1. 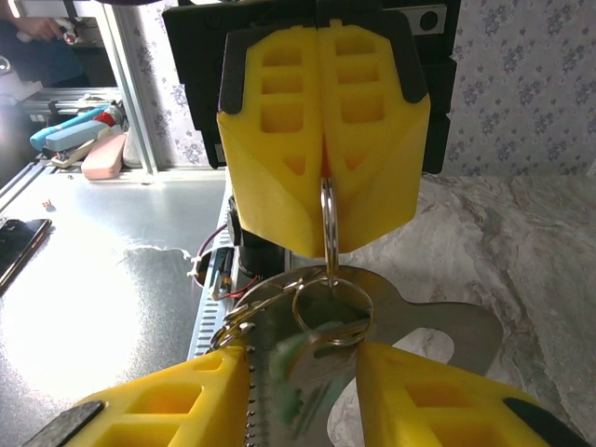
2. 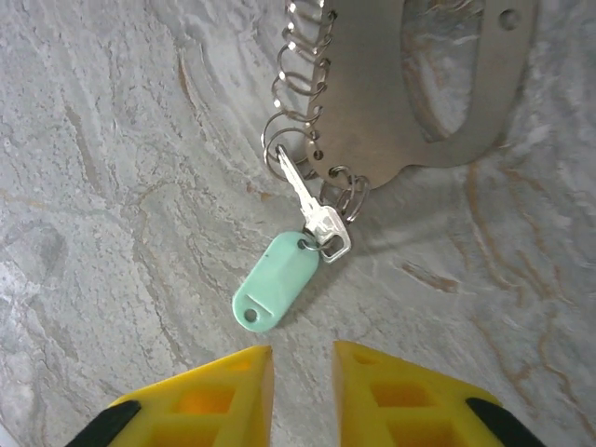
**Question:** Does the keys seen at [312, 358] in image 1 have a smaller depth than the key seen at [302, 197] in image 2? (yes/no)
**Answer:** Yes.

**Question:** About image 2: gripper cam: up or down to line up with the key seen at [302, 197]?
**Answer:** Up.

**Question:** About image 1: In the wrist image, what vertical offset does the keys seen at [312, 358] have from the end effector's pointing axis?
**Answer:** Up 0.3 cm.

